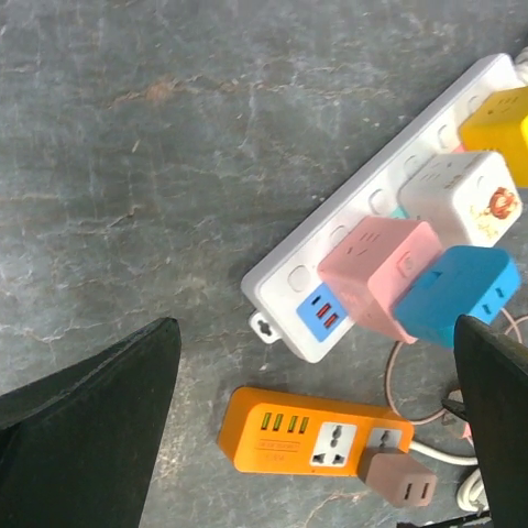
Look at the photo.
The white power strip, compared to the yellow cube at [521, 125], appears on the left side in the image.
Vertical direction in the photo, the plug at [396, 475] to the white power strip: up.
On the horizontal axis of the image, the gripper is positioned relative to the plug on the left.
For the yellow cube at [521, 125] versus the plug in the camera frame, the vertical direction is up.
